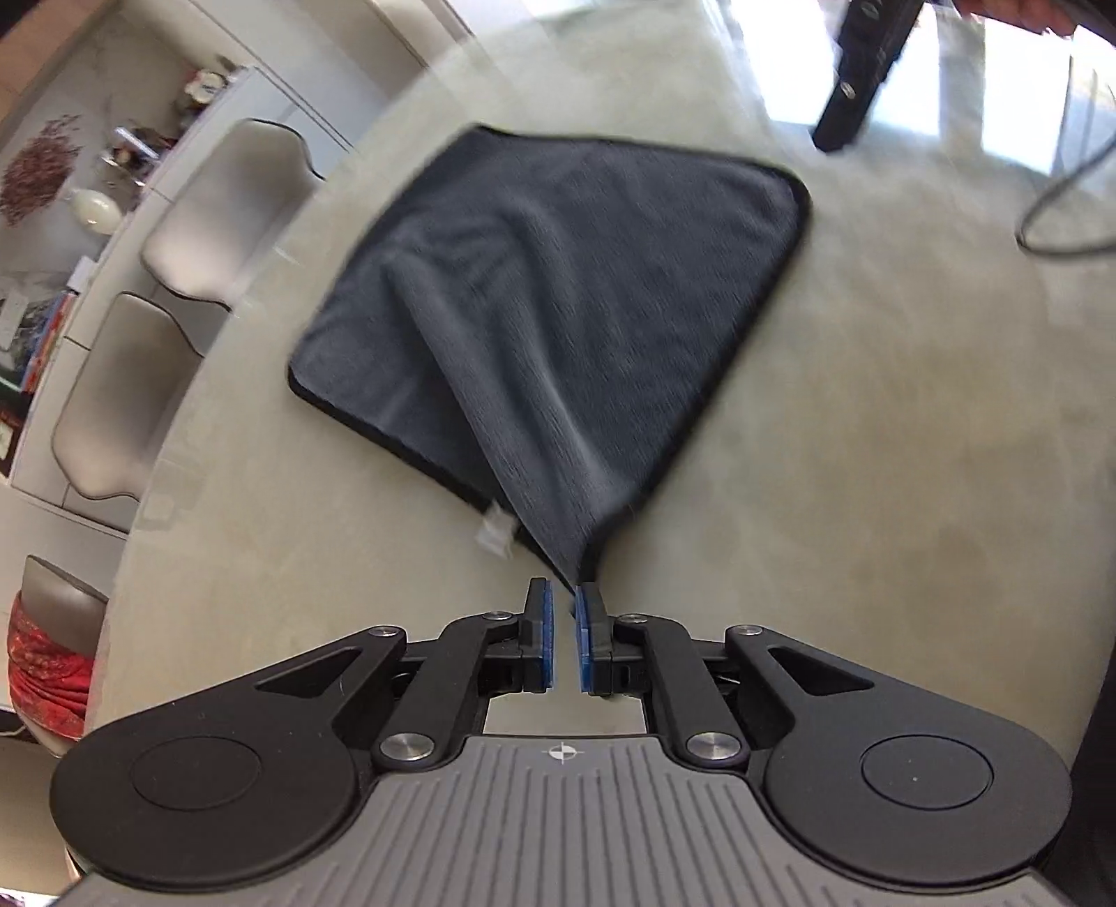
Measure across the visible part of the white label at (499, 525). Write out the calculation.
True size ≈ 1.9 cm
Edges: (490, 553), (505, 510)
Apparent size = sqrt((505 - 490)^2 + (553 - 510)^2) = 46 px
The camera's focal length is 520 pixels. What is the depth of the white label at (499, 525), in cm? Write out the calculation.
Distance from the camera = focal length * true size / apparent size = 520 * 1.9 / 46 = 21.5 cm
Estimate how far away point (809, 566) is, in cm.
15.3
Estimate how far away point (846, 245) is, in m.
0.182
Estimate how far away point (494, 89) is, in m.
0.393
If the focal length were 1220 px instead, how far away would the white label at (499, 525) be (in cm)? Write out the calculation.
Distance from the camera = focal length * true size / apparent size = 1220 * 1.9 / 46 = 50.4 cm
